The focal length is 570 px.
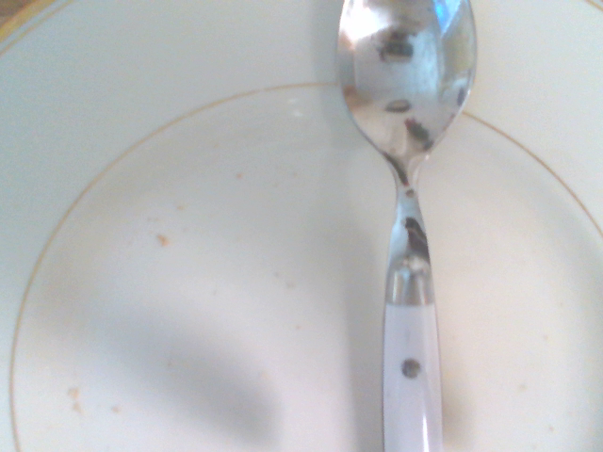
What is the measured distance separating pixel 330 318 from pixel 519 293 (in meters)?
0.05

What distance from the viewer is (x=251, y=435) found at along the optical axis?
16.1 centimetres

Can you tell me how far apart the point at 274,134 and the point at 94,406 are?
0.298 feet

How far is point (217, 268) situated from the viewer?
162mm

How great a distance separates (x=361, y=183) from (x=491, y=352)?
0.06 metres

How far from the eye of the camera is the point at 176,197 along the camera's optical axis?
16.2cm

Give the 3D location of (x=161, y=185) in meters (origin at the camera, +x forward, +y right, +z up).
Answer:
(0.163, -0.040, 0.010)

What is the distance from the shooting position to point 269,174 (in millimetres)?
162

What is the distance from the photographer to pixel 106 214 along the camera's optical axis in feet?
0.53

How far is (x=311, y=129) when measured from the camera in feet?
0.53

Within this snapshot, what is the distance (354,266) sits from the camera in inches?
6.37

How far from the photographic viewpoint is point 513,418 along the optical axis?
0.16 metres

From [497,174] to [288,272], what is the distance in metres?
0.06

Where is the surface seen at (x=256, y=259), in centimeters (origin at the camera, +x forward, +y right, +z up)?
(16.2, -1.3, -1.1)
